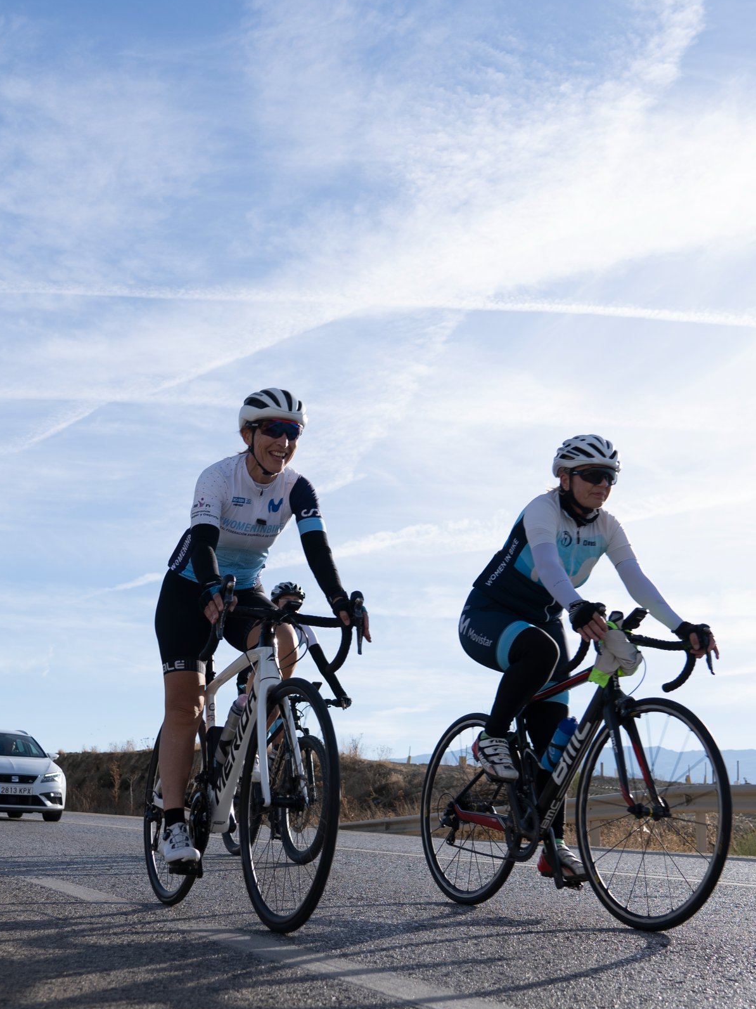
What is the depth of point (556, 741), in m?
5.770
